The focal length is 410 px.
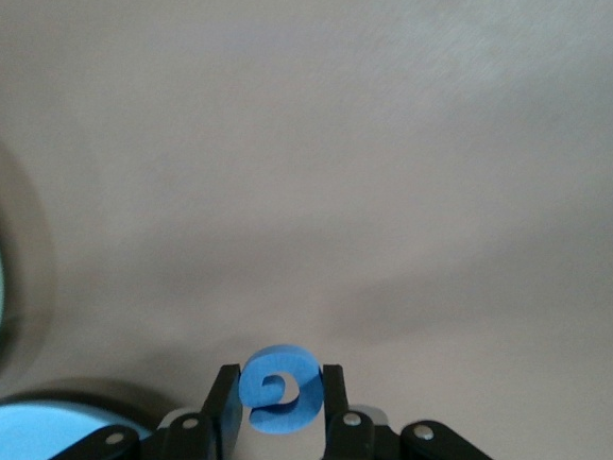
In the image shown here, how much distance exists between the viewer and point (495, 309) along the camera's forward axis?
215mm

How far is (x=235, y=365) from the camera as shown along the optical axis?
156mm

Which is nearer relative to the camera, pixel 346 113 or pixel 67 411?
pixel 346 113

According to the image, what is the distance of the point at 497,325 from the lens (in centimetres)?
21.7

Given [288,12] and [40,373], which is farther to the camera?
[40,373]

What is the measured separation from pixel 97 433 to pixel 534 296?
205 mm

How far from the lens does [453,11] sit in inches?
7.62

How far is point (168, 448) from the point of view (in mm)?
102

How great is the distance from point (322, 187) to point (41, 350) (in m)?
0.187

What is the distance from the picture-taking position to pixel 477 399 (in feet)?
0.732

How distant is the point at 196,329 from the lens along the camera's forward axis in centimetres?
22.8

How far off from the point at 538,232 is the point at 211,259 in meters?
0.170

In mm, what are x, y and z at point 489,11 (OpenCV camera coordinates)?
(86, -103, 192)

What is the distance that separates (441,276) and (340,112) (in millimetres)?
99

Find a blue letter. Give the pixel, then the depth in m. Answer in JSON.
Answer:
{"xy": [281, 388], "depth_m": 0.145}

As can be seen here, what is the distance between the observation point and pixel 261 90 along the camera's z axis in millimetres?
205

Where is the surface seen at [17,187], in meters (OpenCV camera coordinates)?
(-0.156, -0.023, 0.220)
